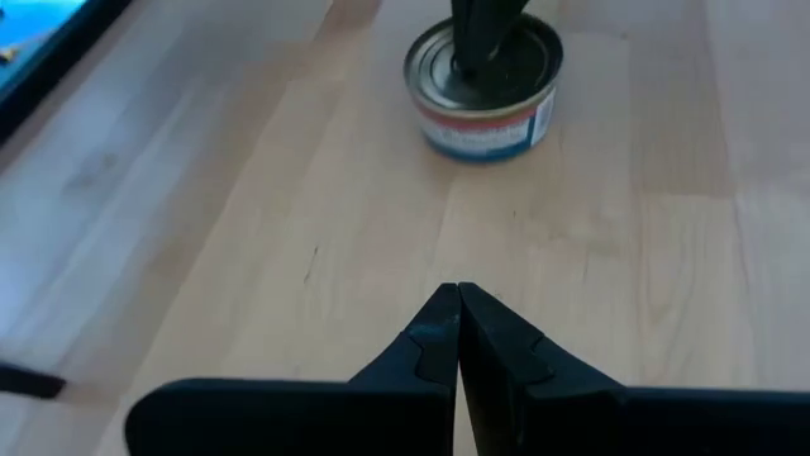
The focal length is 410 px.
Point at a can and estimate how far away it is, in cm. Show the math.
Position in the image: (482, 113)
Edges: (412, 94), (554, 83)
Size in pixels = √((554 − 412)² + (94 − 83)²) = 142 px
True size ≈ 7.3 cm
Depth = focal length × true size ÷ size in pixels = 410 × 7.3 ÷ 142 = 21.1 cm
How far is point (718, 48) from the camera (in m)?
0.250
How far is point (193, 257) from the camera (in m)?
0.240
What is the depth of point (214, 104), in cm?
30.9
